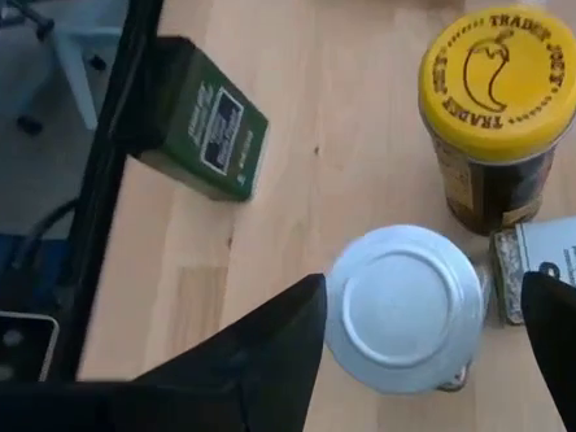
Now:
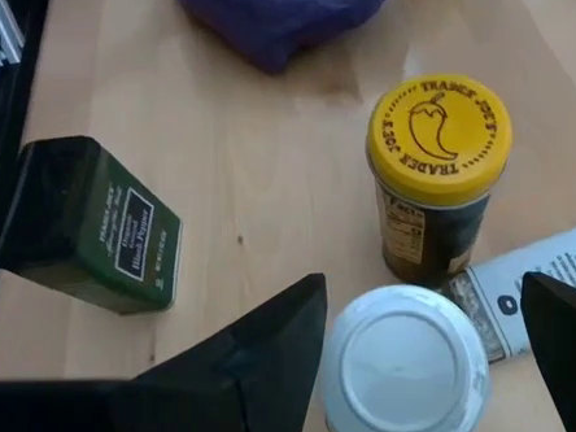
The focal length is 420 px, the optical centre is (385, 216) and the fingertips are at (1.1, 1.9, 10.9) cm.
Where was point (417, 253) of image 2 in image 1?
[468, 199]
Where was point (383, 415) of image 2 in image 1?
[376, 346]
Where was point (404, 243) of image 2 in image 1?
[455, 185]
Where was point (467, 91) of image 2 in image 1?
[542, 32]
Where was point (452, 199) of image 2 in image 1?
[494, 154]
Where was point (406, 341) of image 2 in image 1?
[407, 281]
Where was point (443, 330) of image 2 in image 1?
[445, 278]
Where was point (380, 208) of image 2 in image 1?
[434, 145]
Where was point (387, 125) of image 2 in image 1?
[440, 61]
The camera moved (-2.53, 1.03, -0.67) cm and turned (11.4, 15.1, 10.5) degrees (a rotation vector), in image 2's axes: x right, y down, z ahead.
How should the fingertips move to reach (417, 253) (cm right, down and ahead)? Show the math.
In image 1: (468, 199)
Lens distortion: small
Corrected for the turn = (468, 199) rotated by (-11.4, -15.1, -10.5) degrees = (360, 278)
Disparity in x = 360 − 417 = -57 px
Pixels from centre = 360 − 385 = -25 px
Depth = (focal length × move right − pixels from centre × move ahead) ÷ disparity = (420 × (-2.53) − (-25) × (-0.67)) ÷ (-57) = (-1062.6 − 16.75) ÷ (-57) = -1079.35 ÷ (-57) = 18.9 cm
Right of the camera = (x − centre x) × depth ÷ focal length = (417 − 385) × 18.9 ÷ 420 = 1.4 cm
Down from the camera = (y − centre y) × depth ÷ focal length = (253 − 216) × 18.9 ÷ 420 = 1.7 cm
From the fingertips = (right, down, depth) − fingertips = (1.4, 1.7, 18.9) − (1.1, 1.9, 10.9) = (0.3, -0.2, 8.0) cm
Between the fingers? no
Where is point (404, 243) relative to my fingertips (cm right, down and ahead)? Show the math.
In image 1: (455, 185)
Lens distortion: small
Corrected for the turn = (455, 185) rotated by (-11.4, -15.1, -10.5) degrees = (345, 267)
Disparity in x = 345 − 404 = -59 px
Pixels from centre = 345 − 385 = -40 px
Depth = (focal length × move right − pixels from centre × move ahead) ÷ disparity = (420 × (-2.53) − (-40) × (-0.67)) ÷ (-59) = (-1062.6 − 26.8) ÷ (-59) = -1089.4 ÷ (-59) = 18.5 cm
Right of the camera = (x − centre x) × depth ÷ focal length = (404 − 385) × 18.5 ÷ 420 = 0.8 cm
Down from the camera = (y − centre y) × depth ÷ focal length = (243 − 216) × 18.5 ÷ 420 = 1.2 cm
From the fingertips = (right, down, depth) − fingertips = (0.8, 1.2, 18.5) − (1.1, 1.9, 10.9) = (-0.3, -0.7, 7.6) cm
Between the fingers? no
